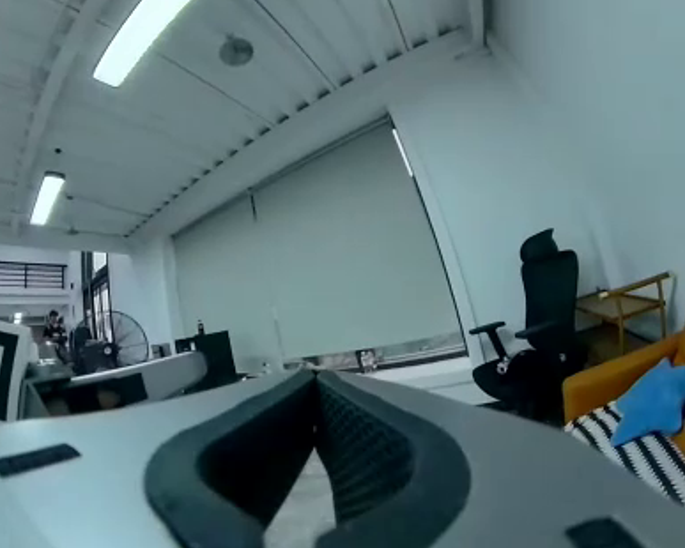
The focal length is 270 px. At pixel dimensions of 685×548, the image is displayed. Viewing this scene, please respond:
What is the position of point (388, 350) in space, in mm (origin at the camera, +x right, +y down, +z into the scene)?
(400, 668, 2290)

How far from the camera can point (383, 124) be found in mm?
2131

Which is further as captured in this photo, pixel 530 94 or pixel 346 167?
pixel 346 167

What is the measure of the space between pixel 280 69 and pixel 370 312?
2090mm

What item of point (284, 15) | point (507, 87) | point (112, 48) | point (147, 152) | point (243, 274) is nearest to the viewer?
point (112, 48)

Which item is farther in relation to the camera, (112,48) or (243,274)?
(243,274)

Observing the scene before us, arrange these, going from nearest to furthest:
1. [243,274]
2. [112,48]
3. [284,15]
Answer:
[112,48], [284,15], [243,274]

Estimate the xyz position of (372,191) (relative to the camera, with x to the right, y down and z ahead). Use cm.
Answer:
(26.3, -69.8, 220.4)

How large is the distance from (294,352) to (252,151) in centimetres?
209.7

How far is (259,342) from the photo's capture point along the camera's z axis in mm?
2795

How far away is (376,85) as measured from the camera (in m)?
1.876

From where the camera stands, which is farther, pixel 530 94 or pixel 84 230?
pixel 84 230

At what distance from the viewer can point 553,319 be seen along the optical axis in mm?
1305

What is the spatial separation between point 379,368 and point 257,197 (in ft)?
7.023

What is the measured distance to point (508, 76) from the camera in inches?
60.17

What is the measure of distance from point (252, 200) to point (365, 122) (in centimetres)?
146.9

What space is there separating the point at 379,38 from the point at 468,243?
1.667 m

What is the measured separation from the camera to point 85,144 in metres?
1.597

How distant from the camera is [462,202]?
1.776 meters

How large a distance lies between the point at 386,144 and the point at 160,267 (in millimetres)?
3309

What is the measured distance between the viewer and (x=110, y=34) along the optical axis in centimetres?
85.9

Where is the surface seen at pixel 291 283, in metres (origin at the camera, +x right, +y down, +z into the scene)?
(-0.502, 0.100, 2.592)

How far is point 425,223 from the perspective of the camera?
2033mm
